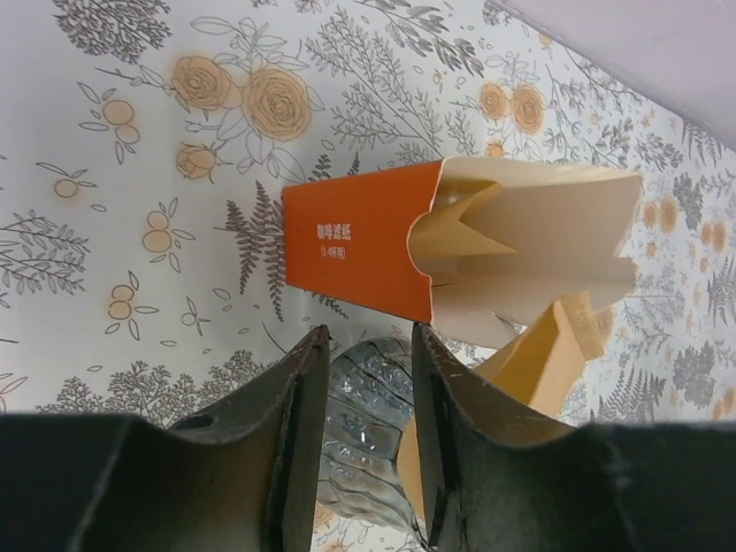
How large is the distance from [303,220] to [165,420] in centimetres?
12.3

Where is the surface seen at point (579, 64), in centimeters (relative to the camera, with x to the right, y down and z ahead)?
(18.2, -19.0, 39.9)

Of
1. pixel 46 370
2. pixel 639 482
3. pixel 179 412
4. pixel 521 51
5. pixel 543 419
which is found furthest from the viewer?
pixel 521 51

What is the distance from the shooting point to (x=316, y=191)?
22.2cm

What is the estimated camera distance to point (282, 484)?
0.074 metres

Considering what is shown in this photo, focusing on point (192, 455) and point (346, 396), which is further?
point (346, 396)

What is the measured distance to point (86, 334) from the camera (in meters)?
0.204

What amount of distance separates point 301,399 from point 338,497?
0.166m

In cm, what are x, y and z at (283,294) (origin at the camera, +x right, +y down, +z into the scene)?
(-5.2, 1.0, 25.6)

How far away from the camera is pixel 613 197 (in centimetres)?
21.9

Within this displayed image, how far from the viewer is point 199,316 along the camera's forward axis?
0.758 ft

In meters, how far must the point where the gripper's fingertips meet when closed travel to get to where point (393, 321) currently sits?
0.152

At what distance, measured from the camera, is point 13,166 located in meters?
0.186

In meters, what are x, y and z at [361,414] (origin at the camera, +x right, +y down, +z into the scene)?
(-0.007, 0.068, 0.223)

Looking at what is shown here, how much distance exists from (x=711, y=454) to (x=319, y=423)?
9.9 cm

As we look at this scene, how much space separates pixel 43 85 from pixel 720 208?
0.713m

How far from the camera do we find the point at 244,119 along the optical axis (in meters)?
0.239

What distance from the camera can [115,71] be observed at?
205 millimetres

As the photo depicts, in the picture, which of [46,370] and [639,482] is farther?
[46,370]

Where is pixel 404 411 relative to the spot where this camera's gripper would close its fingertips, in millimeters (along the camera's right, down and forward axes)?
(16, 46, 70)

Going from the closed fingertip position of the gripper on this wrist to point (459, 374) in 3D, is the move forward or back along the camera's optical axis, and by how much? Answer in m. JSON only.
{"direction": "back", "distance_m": 0.049}

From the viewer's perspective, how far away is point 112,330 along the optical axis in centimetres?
21.0

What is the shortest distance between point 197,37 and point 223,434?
225mm

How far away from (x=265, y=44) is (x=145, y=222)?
11.6 centimetres

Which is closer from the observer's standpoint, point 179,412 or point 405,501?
point 405,501

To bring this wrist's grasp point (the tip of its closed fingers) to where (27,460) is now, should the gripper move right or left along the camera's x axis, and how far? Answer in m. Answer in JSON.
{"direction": "left", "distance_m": 0.023}

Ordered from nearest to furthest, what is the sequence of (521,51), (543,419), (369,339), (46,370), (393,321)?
1. (543,419)
2. (46,370)
3. (369,339)
4. (393,321)
5. (521,51)
